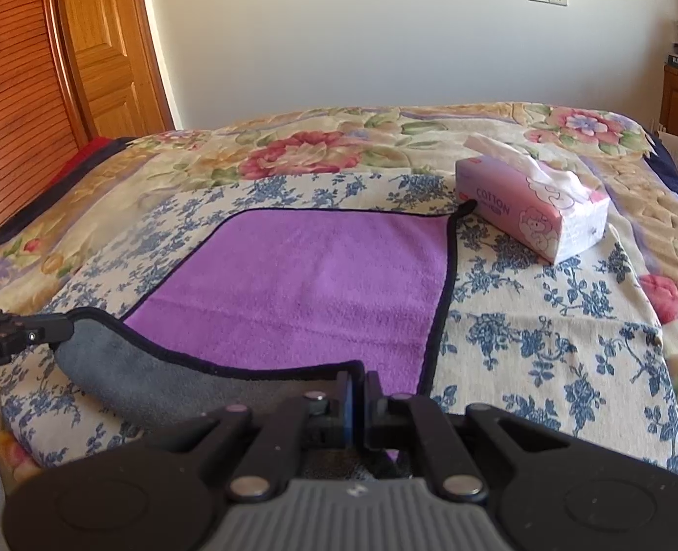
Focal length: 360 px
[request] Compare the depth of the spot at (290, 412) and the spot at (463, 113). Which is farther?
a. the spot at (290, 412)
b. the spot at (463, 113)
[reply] b
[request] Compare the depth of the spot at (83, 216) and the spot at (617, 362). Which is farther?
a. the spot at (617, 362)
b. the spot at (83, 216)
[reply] b
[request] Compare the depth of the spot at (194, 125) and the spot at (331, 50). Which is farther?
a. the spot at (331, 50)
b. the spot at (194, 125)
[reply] b
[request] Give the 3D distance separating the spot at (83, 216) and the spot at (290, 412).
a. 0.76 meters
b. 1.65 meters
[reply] a
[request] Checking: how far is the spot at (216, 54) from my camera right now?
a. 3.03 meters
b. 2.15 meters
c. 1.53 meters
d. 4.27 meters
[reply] c
